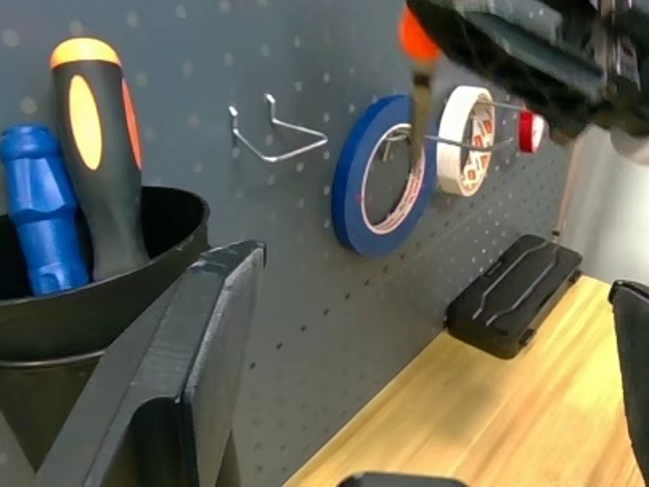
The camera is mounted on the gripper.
For someone facing the camera, would it be right to tell them the white tape roll is on their left compared to the bare metal hook?
Answer:
Yes.
If the white tape roll and the bare metal hook are sorted by x with reverse=False, which ends up last, the white tape roll or the bare metal hook?
Answer:
The white tape roll.
If a fog effect that thickens with distance were added to this image, which of the bare metal hook or the white tape roll would look more washed out?
Answer:
The white tape roll.
Suppose a person claims the bare metal hook is closer to the lens than the white tape roll. Is that person wrong or right?
Answer:
Right.
